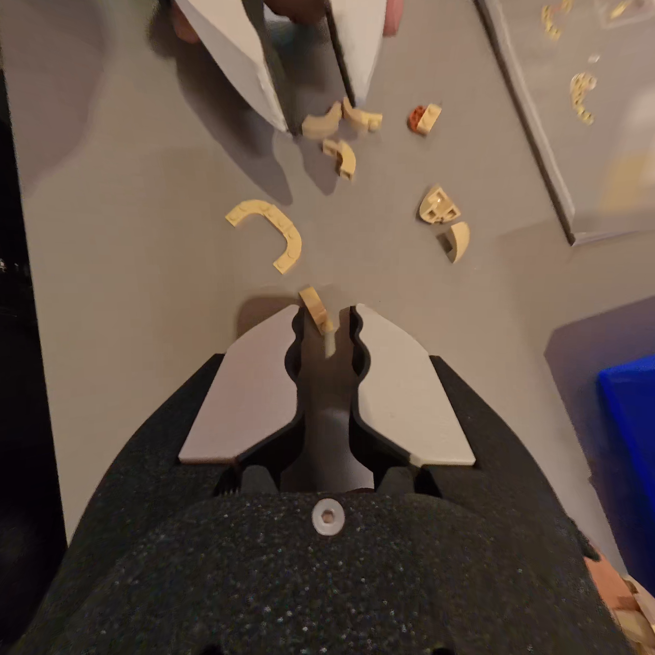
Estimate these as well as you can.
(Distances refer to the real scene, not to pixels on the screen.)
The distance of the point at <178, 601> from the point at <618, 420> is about 19.9 centimetres.
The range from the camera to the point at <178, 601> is 4.0 centimetres.
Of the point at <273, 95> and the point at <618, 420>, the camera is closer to the point at <273, 95>.
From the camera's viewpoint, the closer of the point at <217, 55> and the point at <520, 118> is the point at <217, 55>.
